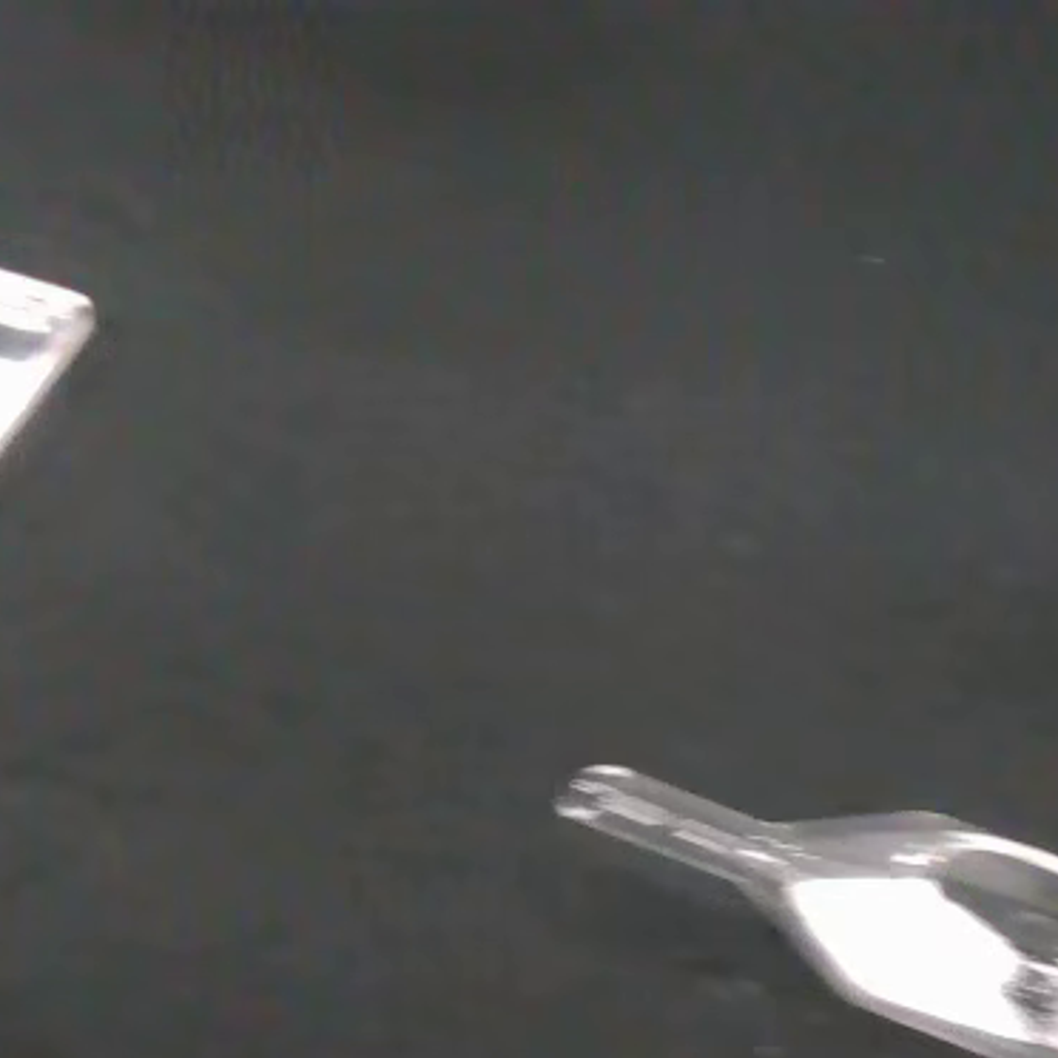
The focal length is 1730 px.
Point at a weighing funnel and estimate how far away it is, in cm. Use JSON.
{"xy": [937, 942], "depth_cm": 30.2}
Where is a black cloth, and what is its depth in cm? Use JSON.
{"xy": [655, 339], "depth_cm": 38.7}
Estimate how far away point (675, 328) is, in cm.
39.0
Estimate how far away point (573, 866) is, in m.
0.313
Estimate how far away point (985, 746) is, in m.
0.336
